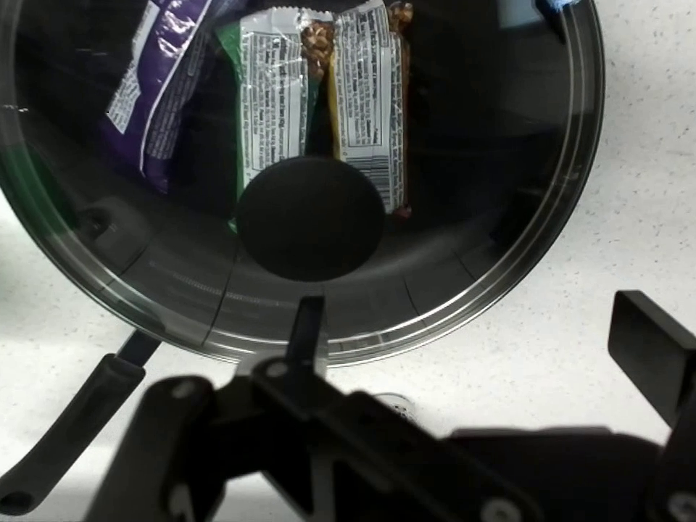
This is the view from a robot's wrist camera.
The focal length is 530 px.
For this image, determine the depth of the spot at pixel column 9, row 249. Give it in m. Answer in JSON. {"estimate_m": 0.343}
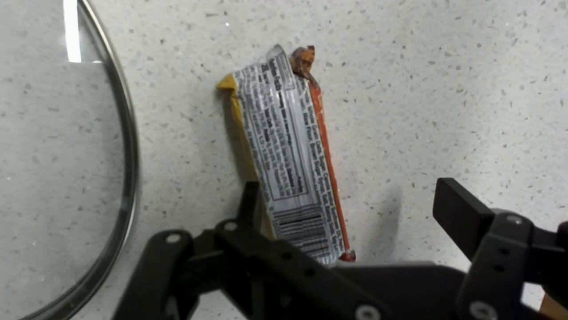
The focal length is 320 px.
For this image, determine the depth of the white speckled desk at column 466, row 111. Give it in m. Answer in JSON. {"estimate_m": 0.178}
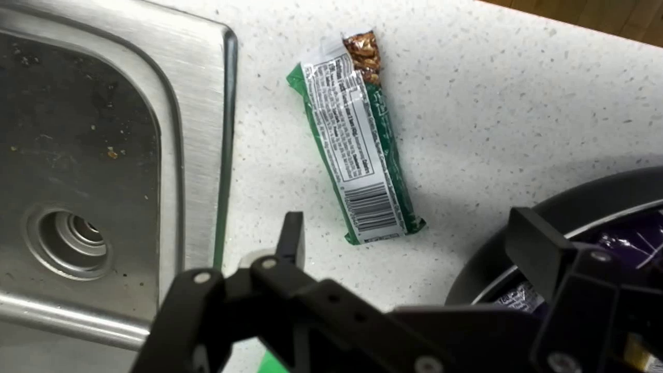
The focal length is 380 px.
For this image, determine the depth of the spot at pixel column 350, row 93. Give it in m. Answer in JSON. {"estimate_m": 0.205}
